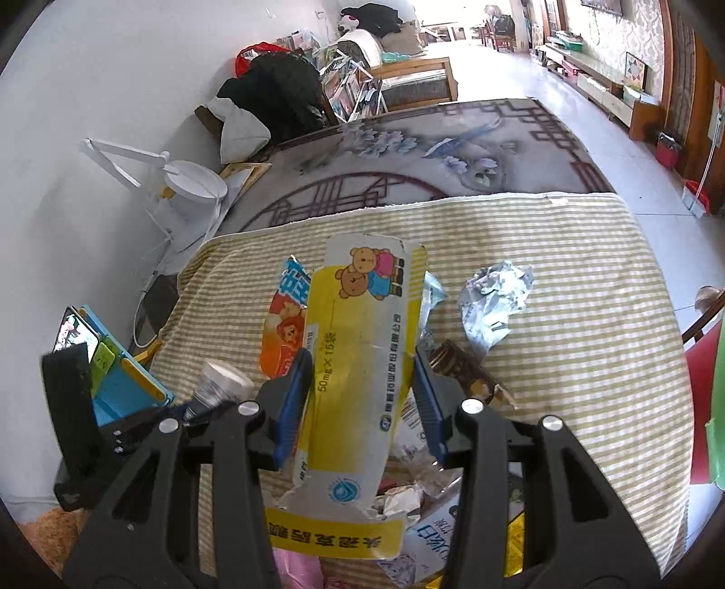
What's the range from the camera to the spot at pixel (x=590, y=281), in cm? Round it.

22 centimeters

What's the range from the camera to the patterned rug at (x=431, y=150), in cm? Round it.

42 centimeters

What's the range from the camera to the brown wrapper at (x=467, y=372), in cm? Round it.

21 centimeters

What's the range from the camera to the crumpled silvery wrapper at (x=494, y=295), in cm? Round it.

20 centimeters

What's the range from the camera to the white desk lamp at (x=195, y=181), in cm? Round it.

49 centimeters

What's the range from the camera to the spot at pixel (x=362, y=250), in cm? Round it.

12 centimeters

